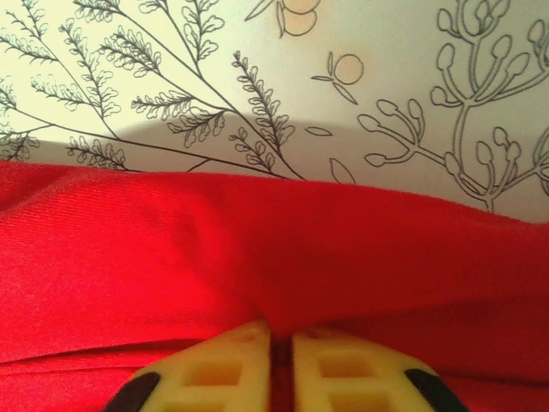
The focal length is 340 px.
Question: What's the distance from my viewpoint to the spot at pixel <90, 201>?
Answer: The depth is 82 mm.

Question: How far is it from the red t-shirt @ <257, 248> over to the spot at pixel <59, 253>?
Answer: Just about 53 mm.

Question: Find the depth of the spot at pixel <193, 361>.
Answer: Approximately 68 mm.

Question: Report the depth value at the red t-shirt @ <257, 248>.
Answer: Estimated at 83 mm.

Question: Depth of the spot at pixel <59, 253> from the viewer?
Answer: 87 mm from the camera.

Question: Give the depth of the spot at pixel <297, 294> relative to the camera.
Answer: I'd say 83 mm.

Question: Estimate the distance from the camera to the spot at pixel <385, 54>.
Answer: I'd estimate 76 mm.

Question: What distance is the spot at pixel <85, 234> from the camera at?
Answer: It's roughly 85 mm from the lens.

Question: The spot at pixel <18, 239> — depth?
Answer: Approximately 86 mm.

